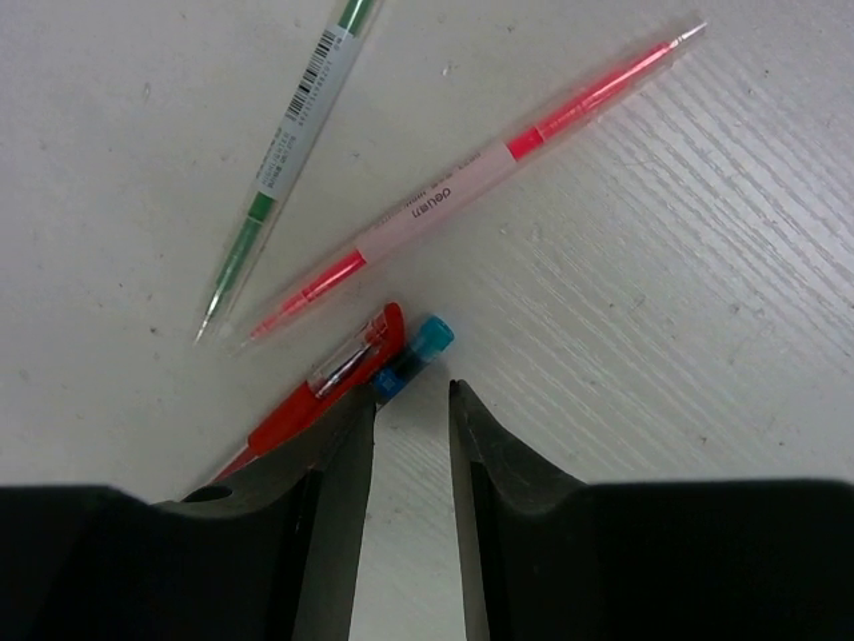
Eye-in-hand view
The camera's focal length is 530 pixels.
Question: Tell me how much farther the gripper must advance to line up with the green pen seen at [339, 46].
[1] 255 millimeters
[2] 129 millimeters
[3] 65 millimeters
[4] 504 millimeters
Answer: [3]

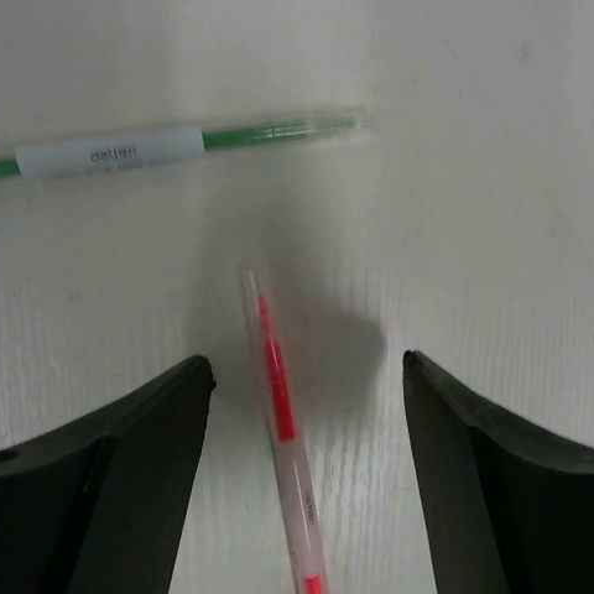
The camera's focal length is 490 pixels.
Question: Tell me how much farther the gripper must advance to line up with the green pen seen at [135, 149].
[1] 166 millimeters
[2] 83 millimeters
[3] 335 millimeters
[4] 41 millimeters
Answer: [4]

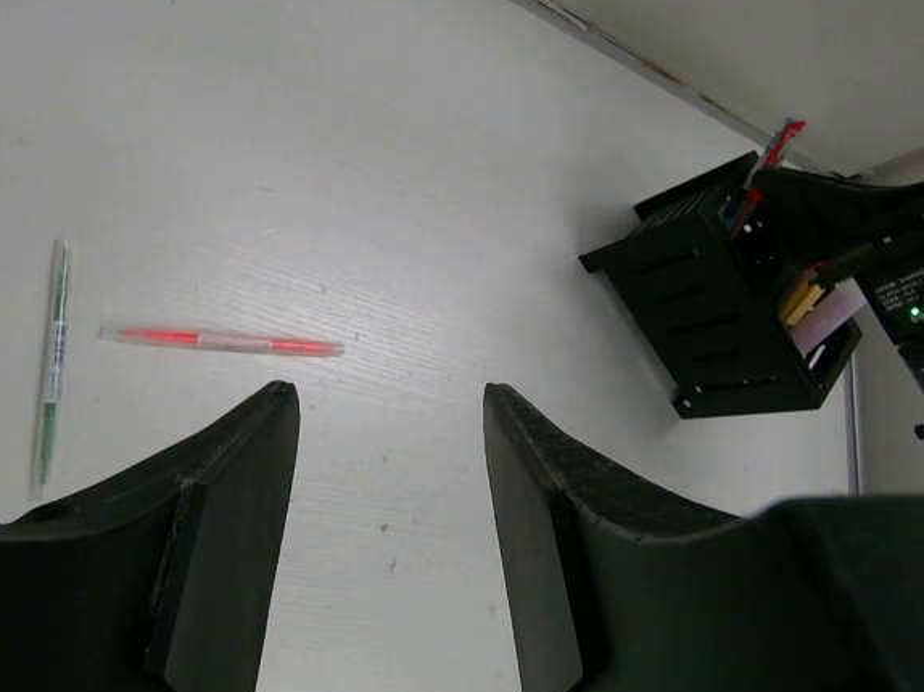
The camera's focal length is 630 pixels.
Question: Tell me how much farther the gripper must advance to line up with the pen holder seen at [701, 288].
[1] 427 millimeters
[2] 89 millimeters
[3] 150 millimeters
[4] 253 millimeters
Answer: [4]

